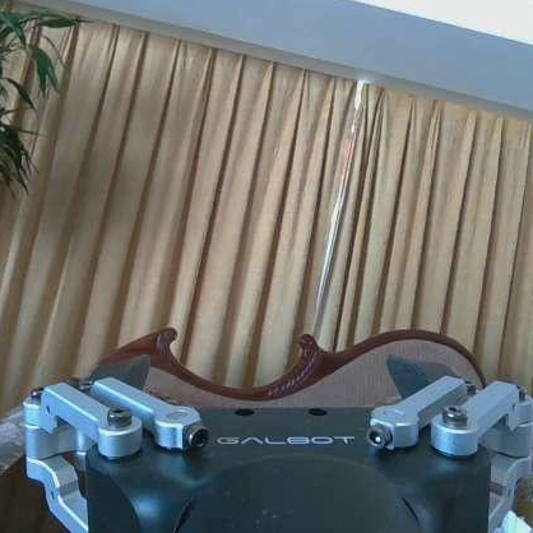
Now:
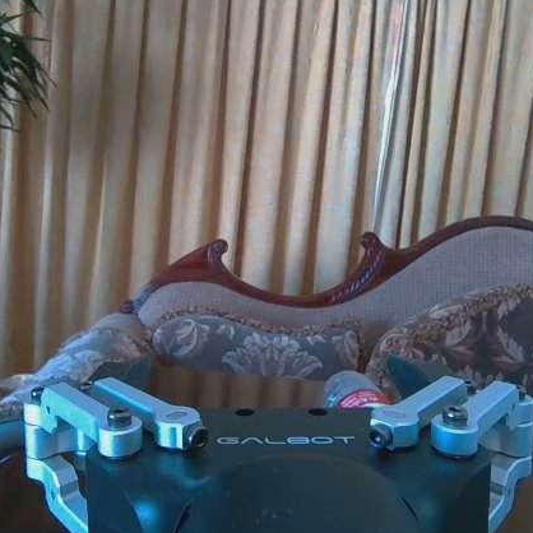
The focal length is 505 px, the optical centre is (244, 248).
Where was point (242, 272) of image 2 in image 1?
[188, 361]
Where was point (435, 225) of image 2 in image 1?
[369, 334]
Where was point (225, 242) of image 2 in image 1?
[175, 331]
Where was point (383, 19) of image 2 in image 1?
[333, 150]
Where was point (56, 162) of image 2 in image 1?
[24, 239]
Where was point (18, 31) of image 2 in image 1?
[13, 123]
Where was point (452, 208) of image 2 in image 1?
[385, 321]
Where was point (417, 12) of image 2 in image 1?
[363, 148]
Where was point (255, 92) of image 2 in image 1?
[218, 198]
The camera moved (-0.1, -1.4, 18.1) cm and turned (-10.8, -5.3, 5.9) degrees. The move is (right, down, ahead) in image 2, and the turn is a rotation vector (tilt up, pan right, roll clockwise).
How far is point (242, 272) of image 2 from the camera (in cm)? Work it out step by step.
Same point in image 1: (188, 361)
Lens distortion: small
Without the rotation = (188, 361) rotated by (10.8, 5.3, -5.9) degrees = (243, 266)
Parallax in y = 266 - 272 = -6 px, too small to triangulate
Depth by eye ≈ 241.5 cm
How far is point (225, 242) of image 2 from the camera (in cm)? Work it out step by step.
Same point in image 1: (175, 331)
Lens distortion: small
Without the rotation = (175, 331) rotated by (10.8, 5.3, -5.9) degrees = (227, 239)
Parallax in y = 239 - 242 = -3 px, too small to triangulate
Depth by eye ≈ 187.9 cm
